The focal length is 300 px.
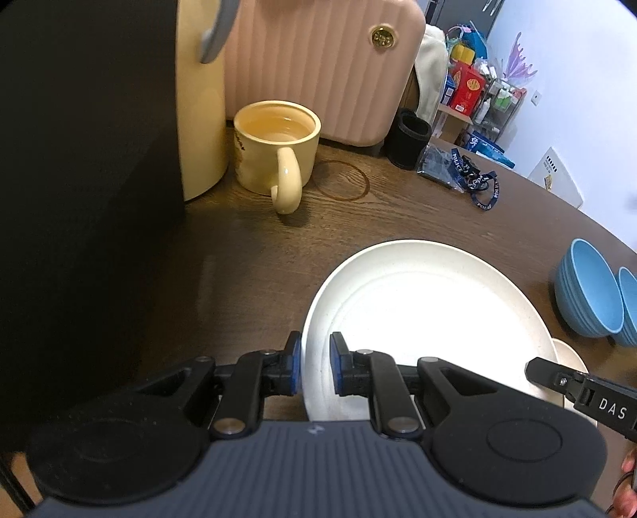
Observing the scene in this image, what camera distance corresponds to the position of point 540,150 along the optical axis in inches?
49.54

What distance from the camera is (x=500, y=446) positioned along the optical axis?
0.05 m

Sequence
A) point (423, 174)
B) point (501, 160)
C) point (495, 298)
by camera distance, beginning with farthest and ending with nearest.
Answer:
point (501, 160) > point (423, 174) > point (495, 298)

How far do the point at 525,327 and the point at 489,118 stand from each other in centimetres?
215.4

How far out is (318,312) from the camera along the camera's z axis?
17.0cm

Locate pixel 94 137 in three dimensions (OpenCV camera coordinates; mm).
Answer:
(-118, -68, 113)

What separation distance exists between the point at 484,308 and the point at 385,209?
20.2 cm

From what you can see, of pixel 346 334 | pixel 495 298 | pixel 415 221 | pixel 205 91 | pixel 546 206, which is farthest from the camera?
pixel 546 206

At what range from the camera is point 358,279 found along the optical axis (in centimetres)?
19.3

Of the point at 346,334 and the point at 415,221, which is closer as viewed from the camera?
the point at 346,334

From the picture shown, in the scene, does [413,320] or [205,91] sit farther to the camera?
[205,91]

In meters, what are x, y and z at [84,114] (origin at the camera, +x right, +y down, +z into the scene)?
(-0.114, -0.074, 0.097)

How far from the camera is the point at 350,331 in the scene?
18.0 cm

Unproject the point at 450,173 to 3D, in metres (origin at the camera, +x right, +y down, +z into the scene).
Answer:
(0.211, -0.149, 0.429)

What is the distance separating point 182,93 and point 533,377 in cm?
36.1

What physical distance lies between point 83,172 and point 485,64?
2.26 metres

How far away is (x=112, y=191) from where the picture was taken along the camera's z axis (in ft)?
0.48

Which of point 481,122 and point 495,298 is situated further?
point 481,122

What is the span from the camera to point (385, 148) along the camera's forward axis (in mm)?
430

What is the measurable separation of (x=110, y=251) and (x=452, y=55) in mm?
2766

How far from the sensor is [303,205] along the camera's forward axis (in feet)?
1.15

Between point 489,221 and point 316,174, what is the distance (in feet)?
0.90

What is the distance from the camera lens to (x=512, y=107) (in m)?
1.50
